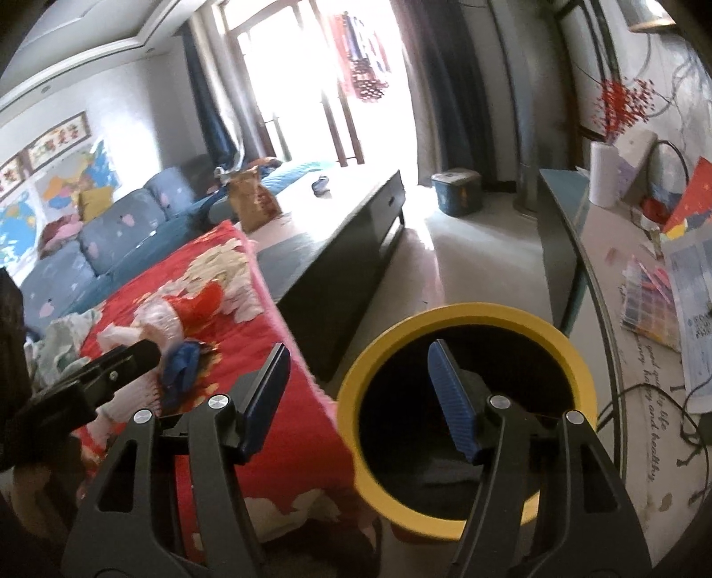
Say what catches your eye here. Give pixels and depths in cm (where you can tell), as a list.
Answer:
- brown paper bag (254, 200): 106.4 cm
- bin (467, 311): 32.5 cm
- desk (623, 276)
- blue sofa (103, 240)
- dark low table (338, 267): 88.8 cm
- blue tub (456, 194): 156.9 cm

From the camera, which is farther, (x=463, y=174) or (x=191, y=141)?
(x=191, y=141)

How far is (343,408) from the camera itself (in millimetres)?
261

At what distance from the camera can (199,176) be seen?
2.62 m

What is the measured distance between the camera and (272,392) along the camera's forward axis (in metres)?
0.09

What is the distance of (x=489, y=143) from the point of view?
5.115 feet

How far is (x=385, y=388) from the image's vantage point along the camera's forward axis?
12.47 inches

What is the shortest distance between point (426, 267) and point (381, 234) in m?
0.28

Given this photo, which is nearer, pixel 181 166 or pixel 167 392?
pixel 167 392

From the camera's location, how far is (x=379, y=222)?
48.70 inches

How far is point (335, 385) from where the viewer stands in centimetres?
89.1

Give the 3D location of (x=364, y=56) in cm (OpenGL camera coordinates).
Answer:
(7.8, 219.4, -197.5)

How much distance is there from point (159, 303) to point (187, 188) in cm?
301.4

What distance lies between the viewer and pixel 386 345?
0.32 metres

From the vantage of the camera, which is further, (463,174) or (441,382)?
(463,174)

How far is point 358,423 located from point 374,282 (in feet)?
3.21

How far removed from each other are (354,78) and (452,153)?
1.55 metres

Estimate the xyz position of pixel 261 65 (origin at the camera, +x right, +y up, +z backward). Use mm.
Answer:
(-965, 2225, -2018)
